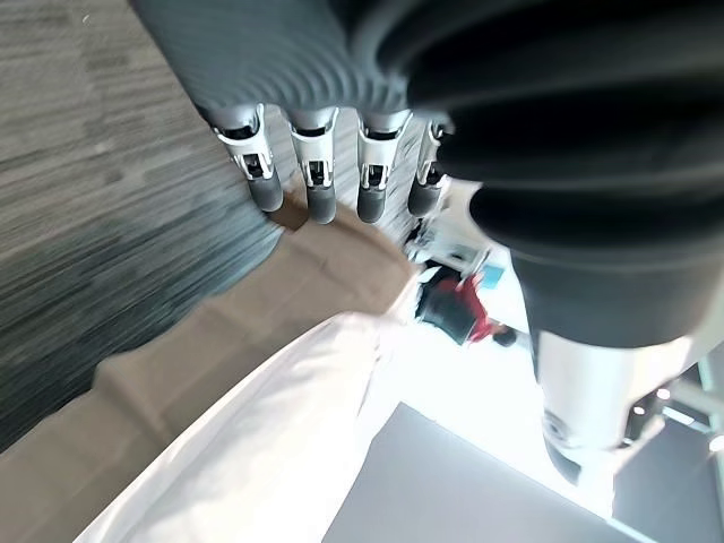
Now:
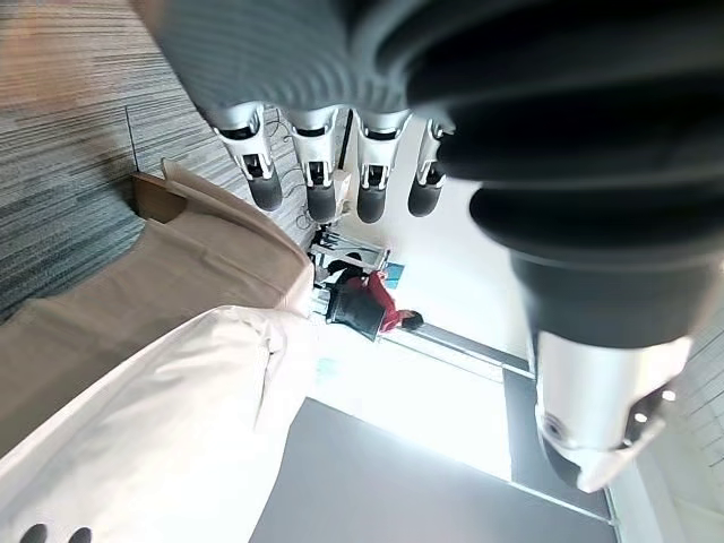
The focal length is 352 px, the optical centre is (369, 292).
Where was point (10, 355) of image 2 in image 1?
[187, 341]
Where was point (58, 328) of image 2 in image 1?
[219, 321]
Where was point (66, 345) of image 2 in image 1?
[225, 336]
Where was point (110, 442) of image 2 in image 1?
[259, 421]
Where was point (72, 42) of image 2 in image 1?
hidden
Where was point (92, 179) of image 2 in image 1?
[237, 192]
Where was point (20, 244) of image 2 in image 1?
[187, 247]
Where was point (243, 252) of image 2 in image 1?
[357, 261]
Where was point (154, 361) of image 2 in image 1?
[290, 357]
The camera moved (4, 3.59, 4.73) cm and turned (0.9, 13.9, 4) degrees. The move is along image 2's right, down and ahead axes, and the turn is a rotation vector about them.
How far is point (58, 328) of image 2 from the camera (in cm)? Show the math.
Same point in image 1: (219, 321)
Lens distortion: small
Without the rotation = (219, 321) rotated by (-0.9, -13.9, -4) degrees = (107, 347)
Shift in x = 107 - 58 = 49 px
Pixels from centre = 107 - 369 = -262 px
Depth = (focal length * move right - pixels from centre * move ahead) / shift = (352 * 4 - (-262) * 4.73) / 49 = (1408 - (-1239.26)) / 49 = 2647.26 / 49 = 54.0 cm
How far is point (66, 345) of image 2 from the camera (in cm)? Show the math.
Same point in image 1: (225, 336)
Lens distortion: small
Without the rotation = (225, 336) rotated by (-0.9, -13.9, -4) degrees = (116, 363)
Shift in x = 116 - 66 = 50 px
Pixels from centre = 116 - 369 = -253 px
Depth = (focal length * move right - pixels from centre * move ahead) / shift = (352 * 4 - (-253) * 4.73) / 50 = (1408 - (-1196.69)) / 50 = 2604.69 / 50 = 52.1 cm
